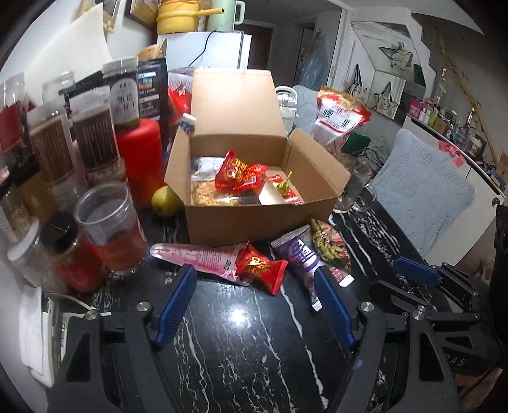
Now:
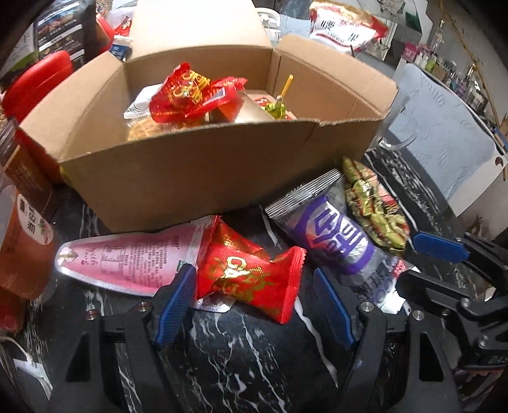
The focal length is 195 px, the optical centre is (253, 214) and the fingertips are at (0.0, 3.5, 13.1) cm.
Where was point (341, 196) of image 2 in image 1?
[308, 237]
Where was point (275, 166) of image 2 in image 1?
[276, 221]
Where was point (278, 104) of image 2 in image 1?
[284, 184]
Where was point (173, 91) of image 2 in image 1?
[227, 172]
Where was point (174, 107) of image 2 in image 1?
[227, 182]
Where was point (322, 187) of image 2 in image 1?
[298, 233]
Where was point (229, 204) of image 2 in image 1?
[252, 238]
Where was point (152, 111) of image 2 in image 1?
[216, 183]
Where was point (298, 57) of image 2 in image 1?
[300, 149]
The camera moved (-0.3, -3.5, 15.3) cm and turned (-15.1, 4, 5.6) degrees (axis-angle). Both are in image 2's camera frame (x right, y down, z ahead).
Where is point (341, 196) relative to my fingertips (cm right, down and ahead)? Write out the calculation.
Match in image 1: (308, 237)
Lens distortion: small
Without the rotation = (308, 237) rotated by (15.1, -4, -5.6) degrees = (293, 181)
Shift in x = 293 - 341 = -48 px
Pixels from centre = 293 - 253 = 40 px
Depth = (focal length * move right - pixels from centre * move ahead) / shift = (195 * (-0.3) - 40 * 15.3) / (-48) = (-58.5 - 612) / (-48) = -670.5 / (-48) = 14.0 cm
Right of the camera: about 6.8 cm
Down from the camera: about -1.4 cm
Offset = (right, down, depth) - fingertips = (6.8, -1.4, 14.0) - (0.0, 3.5, 13.1) = (6.8, -4.9, 0.9) cm
Between the fingers? no
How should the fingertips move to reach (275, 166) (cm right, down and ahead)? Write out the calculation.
Match in image 1: (276, 221)
Lens distortion: small
Without the rotation = (276, 221) rotated by (15.1, -4, -5.6) degrees = (261, 167)
Shift in x = 261 - 275 = -14 px
Pixels from centre = 261 - 253 = 8 px
Depth = (focal length * move right - pixels from centre * move ahead) / shift = (195 * (-0.3) - 8 * 15.3) / (-14) = (-58.5 - 122.4) / (-14) = -180.9 / (-14) = 12.9 cm
Right of the camera = (x - centre x) * depth / focal length = (275 - 253) * 12.9 / 195 = 1.5 cm
Down from the camera = (y - centre y) * depth / focal length = (166 - 214) * 12.9 / 195 = -3.2 cm
Offset = (right, down, depth) - fingertips = (1.5, -3.2, 12.9) - (0.0, 3.5, 13.1) = (1.5, -6.7, -0.2) cm
Between the fingers? no
